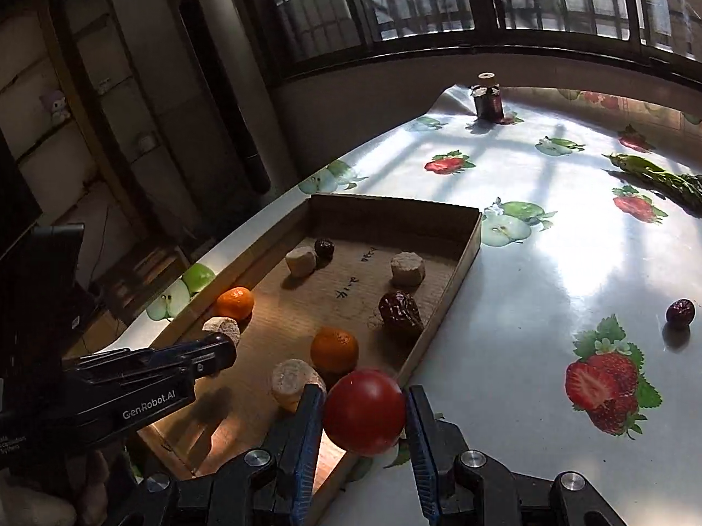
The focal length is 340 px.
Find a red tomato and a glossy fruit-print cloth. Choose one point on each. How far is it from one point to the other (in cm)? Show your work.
Red tomato: at (364, 410), depth ≈ 10.5 cm
Glossy fruit-print cloth: at (557, 268), depth ≈ 24.8 cm
Offset in the image plane ≈ 17.8 cm
Depth offset = 24.8 - 10.5 = 14.3 cm
Distance = sqrt(offset in the image plane^2 + depth offset^2) = sqrt(17.8^2 + 14.3^2) = 22.8 cm
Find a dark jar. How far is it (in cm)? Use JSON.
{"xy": [486, 93], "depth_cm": 52.0}
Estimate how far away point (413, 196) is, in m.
0.388
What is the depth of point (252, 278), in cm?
33.2
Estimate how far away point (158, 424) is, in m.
0.233
